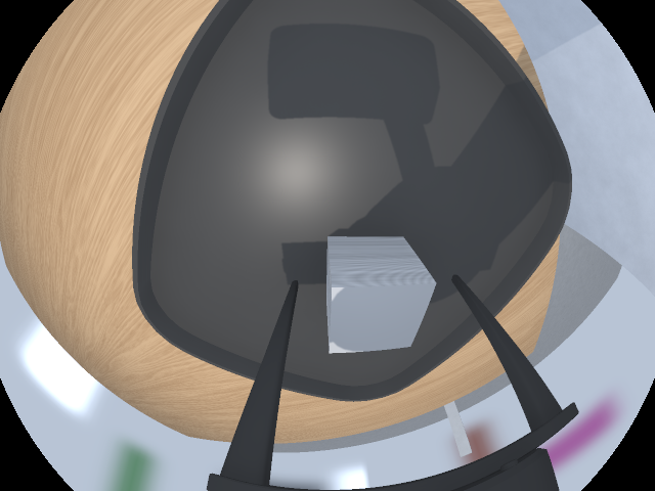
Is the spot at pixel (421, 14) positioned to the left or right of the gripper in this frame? Right, judging by the image.
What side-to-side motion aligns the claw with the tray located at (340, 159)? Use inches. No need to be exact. It's 1 inch left.
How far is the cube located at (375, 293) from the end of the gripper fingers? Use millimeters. Roughly 41 millimeters.
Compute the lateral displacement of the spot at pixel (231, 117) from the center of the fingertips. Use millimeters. Estimate: 75 millimeters left.
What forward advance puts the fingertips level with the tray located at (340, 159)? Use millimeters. Still 8 millimeters.
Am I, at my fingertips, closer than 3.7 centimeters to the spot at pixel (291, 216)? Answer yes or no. No.
